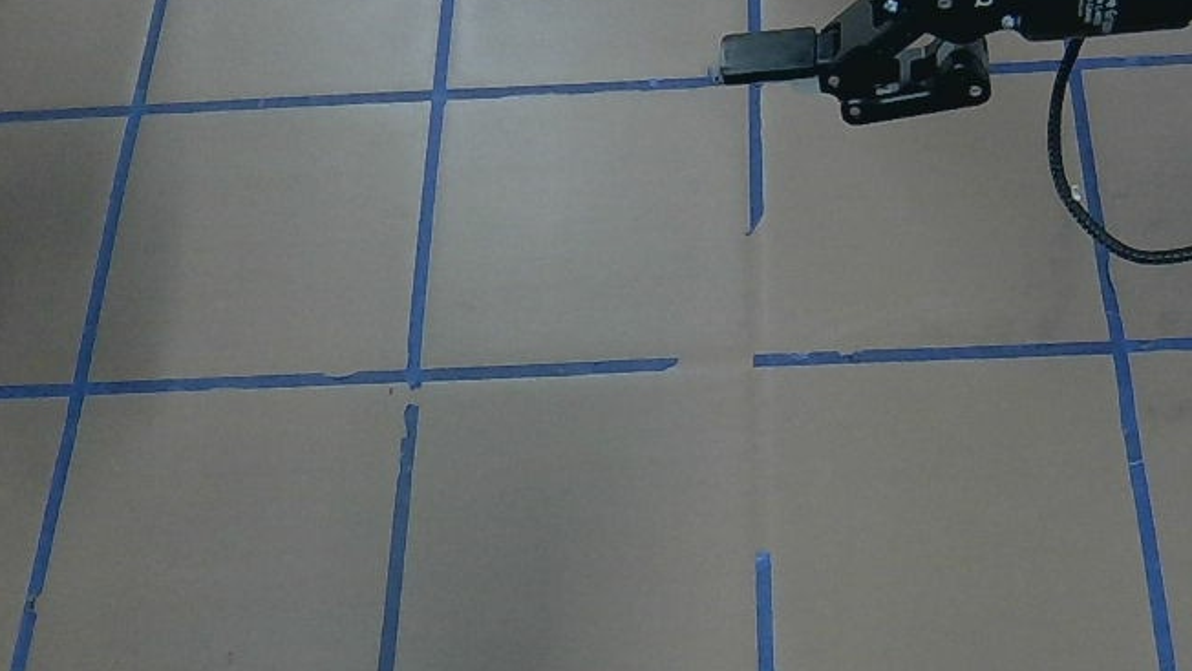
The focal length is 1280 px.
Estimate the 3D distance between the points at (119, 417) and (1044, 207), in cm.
67.3
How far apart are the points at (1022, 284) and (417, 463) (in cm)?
43.7
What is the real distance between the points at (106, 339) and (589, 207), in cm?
35.8
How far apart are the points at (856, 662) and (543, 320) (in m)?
0.32
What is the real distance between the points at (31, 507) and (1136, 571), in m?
0.73
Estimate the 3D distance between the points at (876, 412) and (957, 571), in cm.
12.0
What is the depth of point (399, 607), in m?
0.82
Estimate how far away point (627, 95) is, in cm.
98.7
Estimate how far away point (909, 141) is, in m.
0.95
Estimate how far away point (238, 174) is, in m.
0.97
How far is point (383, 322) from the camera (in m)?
0.92
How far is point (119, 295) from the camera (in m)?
0.94
